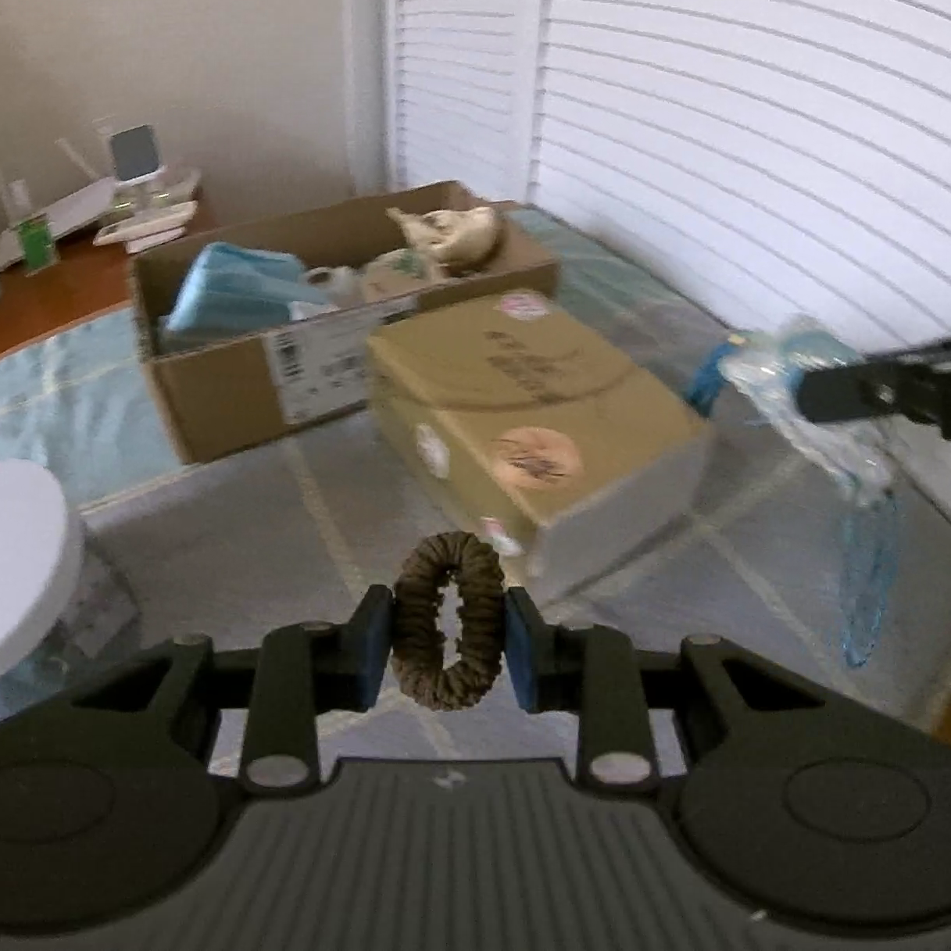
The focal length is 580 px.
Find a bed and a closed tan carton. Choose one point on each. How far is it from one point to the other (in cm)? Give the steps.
Bed: at (729, 515), depth ≈ 26.0 cm
Closed tan carton: at (534, 413), depth ≈ 21.9 cm
Offset in the image plane ≈ 11.3 cm
Depth offset = 26.0 − 21.9 = 4.1 cm
Straight-line distance = √(offset in the image plane² + depth offset²) = √(11.3² + 4.1²) = 12.0 cm
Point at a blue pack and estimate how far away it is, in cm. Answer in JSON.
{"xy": [237, 292], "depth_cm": 26.0}
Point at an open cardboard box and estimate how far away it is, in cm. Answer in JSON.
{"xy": [268, 398], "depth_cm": 27.3}
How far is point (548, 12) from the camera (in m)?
0.414
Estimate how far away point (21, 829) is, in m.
0.040
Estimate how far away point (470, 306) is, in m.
0.273
